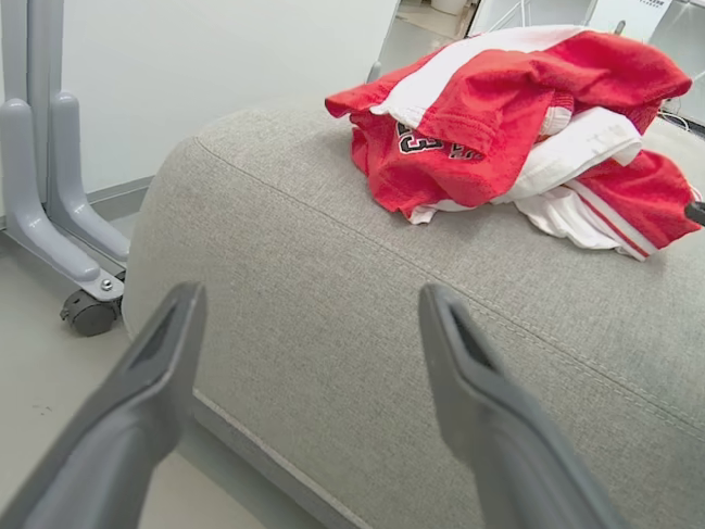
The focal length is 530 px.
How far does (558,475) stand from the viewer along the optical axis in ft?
0.224

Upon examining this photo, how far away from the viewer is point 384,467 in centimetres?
38.8

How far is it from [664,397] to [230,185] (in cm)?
32.4

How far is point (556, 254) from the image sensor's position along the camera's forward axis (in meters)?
0.390

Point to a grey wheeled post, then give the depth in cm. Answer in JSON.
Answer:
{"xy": [35, 115], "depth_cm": 62.3}

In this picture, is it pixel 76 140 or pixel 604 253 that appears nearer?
pixel 604 253

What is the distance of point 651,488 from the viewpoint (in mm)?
321

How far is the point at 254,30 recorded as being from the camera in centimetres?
91.3

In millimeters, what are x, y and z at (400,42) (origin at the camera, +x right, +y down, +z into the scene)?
(279, -1308, 3193)

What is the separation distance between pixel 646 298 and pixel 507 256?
0.095 meters

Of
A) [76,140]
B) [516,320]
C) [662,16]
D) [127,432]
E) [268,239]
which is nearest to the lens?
[127,432]

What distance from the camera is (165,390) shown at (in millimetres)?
77

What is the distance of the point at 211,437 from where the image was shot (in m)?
0.575

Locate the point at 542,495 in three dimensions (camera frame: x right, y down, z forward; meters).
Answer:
(0.023, 0.028, 0.066)

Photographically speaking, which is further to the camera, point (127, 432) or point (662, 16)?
point (662, 16)

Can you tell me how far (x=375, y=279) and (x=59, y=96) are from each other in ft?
1.689

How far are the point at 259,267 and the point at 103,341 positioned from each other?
1.148ft

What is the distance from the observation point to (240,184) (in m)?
0.412
